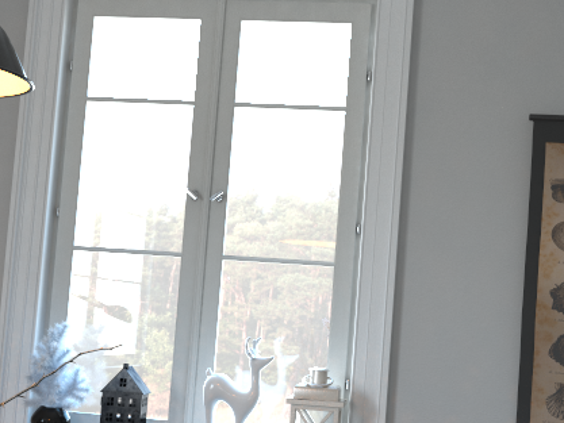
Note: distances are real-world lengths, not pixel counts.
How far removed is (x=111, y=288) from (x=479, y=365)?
53.8 inches

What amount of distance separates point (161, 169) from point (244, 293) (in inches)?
21.8

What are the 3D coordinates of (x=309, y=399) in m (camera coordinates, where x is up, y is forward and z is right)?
(-0.62, 3.97, 0.09)

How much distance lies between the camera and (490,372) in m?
4.04

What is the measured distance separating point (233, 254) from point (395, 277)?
61 centimetres

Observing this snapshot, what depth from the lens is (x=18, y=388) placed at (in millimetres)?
4391

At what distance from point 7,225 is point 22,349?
0.46m

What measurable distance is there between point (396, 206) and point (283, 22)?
81cm

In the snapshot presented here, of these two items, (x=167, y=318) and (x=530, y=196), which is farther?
(x=167, y=318)

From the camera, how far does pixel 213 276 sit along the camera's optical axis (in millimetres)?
4331

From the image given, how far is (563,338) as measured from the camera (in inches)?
156

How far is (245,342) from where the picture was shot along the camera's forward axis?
403cm

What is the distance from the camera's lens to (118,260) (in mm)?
4421

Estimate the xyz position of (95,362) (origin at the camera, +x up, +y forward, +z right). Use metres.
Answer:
(-0.55, 4.40, -0.68)

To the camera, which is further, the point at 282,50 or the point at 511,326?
the point at 282,50

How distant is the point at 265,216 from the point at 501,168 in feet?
2.81

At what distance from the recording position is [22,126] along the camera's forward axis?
4.47 m

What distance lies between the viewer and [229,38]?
14.5 feet

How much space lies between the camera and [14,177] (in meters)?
4.45

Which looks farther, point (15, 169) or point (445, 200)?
point (15, 169)

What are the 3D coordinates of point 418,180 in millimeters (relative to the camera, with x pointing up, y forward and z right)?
(108, 4159, 476)
